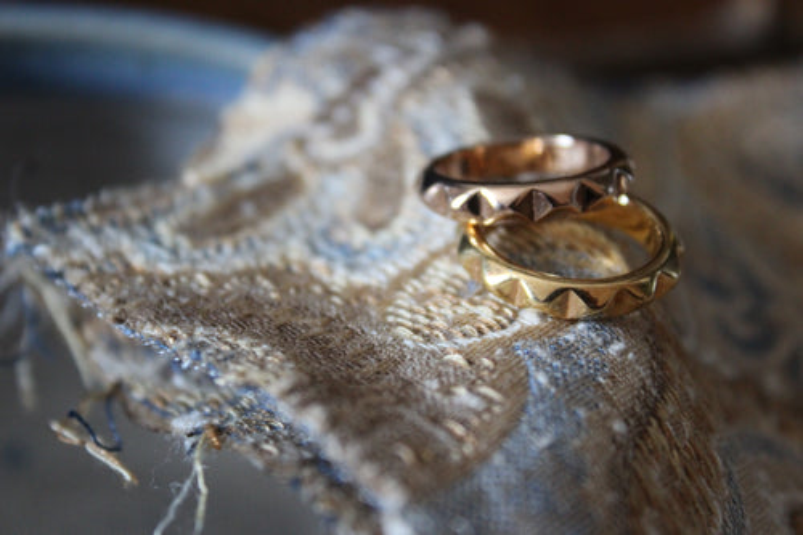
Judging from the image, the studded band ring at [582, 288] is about 0.020 m long.
